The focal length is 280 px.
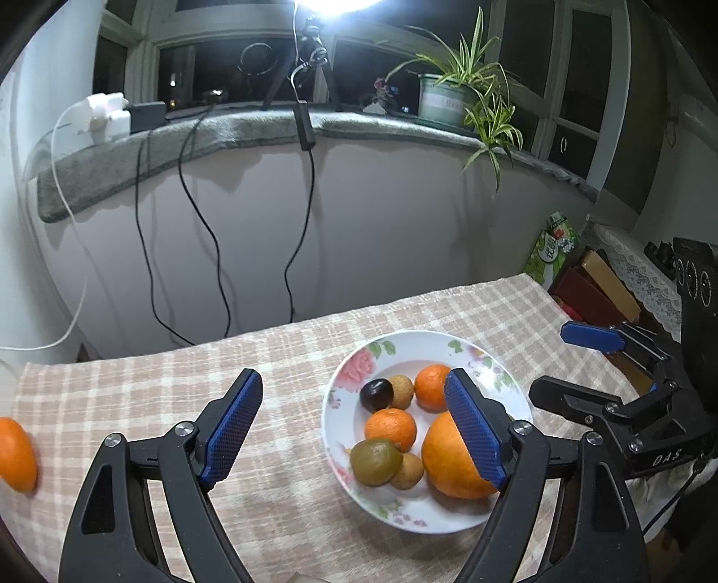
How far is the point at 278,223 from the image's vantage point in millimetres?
395

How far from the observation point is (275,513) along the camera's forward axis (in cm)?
14.5

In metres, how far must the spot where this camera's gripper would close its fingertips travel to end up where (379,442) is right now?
0.061

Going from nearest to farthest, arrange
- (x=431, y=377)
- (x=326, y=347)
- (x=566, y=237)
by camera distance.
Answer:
1. (x=431, y=377)
2. (x=326, y=347)
3. (x=566, y=237)

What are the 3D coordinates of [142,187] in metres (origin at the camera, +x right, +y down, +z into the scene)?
(-0.280, -0.147, 0.264)

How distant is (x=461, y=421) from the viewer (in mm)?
93

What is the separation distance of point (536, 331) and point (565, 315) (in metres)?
0.094

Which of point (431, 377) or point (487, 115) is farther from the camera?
point (487, 115)

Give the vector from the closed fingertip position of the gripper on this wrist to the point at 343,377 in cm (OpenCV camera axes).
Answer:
(-0.7, 2.8, 8.0)

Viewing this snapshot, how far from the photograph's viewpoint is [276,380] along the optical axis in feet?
0.769

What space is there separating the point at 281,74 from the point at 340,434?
1.576 feet

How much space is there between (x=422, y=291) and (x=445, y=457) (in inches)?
20.61

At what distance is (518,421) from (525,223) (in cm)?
75.9

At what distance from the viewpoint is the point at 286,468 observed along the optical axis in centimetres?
17.5

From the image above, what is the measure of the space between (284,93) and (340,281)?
88.8 centimetres

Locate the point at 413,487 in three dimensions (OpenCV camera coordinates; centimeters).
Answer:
(4.2, 13.3, 15.8)

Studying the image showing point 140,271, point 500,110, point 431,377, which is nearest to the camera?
point 431,377

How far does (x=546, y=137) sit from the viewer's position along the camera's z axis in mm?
1360

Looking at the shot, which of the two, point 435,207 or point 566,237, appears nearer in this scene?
point 435,207

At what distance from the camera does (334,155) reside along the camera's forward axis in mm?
359

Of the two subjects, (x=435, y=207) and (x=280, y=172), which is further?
(x=435, y=207)

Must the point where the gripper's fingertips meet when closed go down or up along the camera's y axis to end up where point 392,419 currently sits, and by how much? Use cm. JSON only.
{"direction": "down", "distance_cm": 5.0}

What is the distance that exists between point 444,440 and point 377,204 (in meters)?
0.381

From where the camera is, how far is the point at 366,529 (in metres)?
0.144

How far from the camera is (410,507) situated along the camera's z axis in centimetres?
14.2

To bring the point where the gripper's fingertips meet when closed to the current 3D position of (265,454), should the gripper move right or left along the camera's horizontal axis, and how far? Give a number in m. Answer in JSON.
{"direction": "left", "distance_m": 0.067}

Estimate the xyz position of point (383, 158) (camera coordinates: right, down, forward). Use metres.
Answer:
(0.046, -0.217, 0.388)
